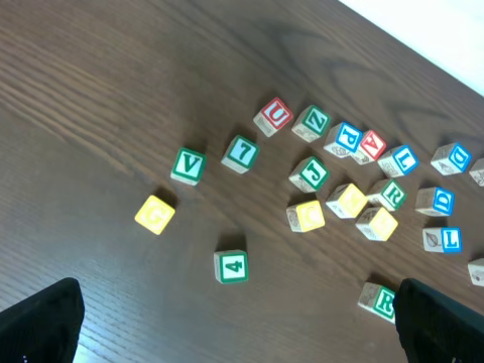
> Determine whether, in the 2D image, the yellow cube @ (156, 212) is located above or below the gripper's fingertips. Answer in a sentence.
In the 2D image, the yellow cube @ (156, 212) is above the gripper's fingertips.
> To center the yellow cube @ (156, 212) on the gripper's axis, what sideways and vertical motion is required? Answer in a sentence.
It's 8.0 centimeters to the left and 10.2 centimeters down.
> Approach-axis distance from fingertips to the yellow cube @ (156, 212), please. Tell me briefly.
21.4 centimeters.
